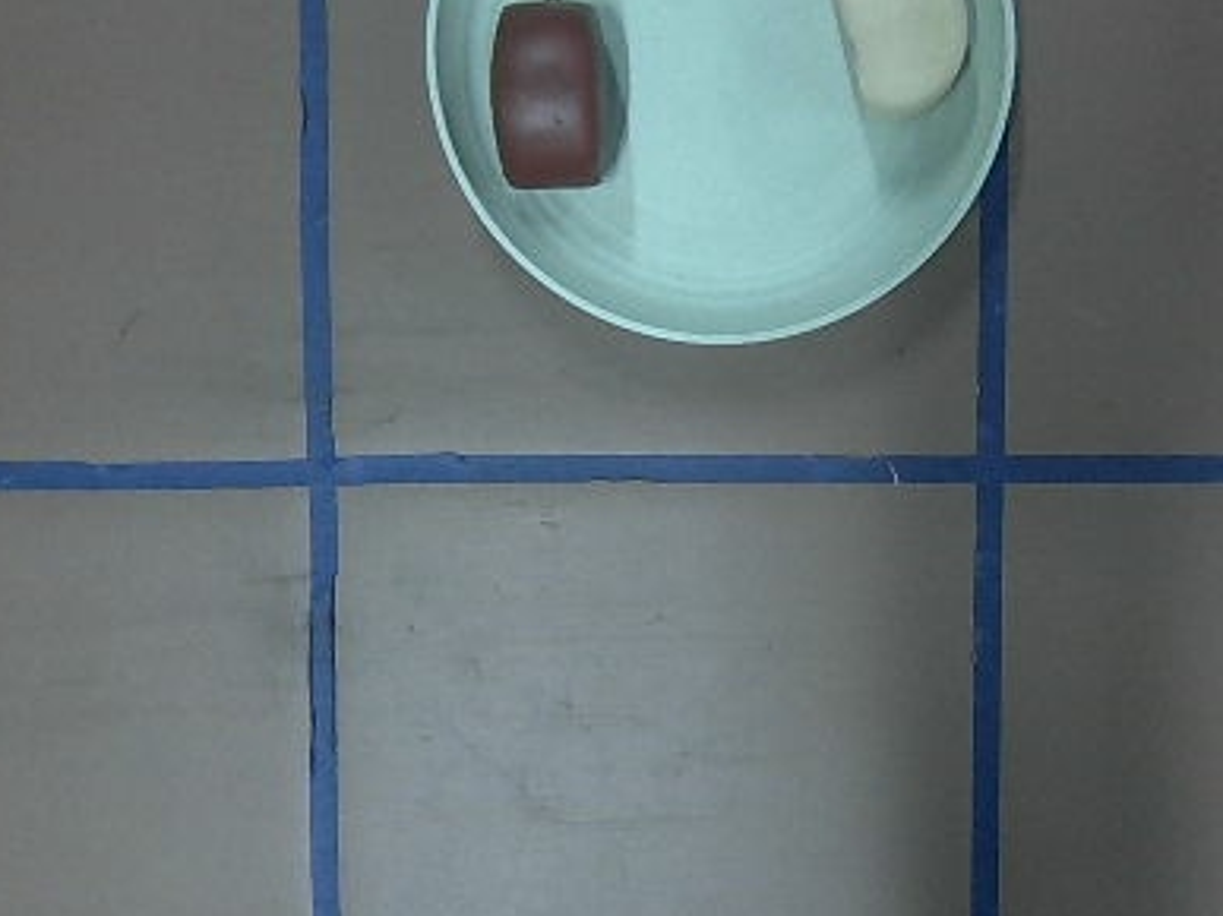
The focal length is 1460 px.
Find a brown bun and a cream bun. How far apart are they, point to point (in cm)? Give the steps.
Brown bun: pixel (551, 90), depth ≈ 48.0 cm
Cream bun: pixel (902, 17), depth ≈ 47.7 cm
Offset across the image ≈ 11.7 cm
Depth offset = 48.0 − 47.7 = 0.3 cm
Total distance = √(offset across the image² + depth offset²) = √(11.7² + 0.3²) = 11.7 cm
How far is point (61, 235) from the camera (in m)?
0.523
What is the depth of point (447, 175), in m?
0.520
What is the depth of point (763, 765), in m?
0.529
